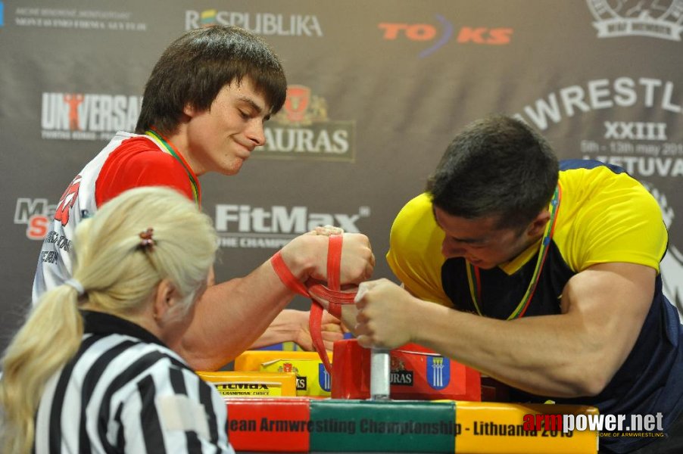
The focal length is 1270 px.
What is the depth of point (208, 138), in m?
2.12
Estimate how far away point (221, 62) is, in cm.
213.7
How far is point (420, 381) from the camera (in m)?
1.88
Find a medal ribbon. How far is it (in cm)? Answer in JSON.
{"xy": [534, 278], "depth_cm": 197.4}
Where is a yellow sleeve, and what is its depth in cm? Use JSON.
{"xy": [419, 251], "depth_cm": 209.5}
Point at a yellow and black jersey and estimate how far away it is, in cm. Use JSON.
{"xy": [573, 247], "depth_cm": 196.0}
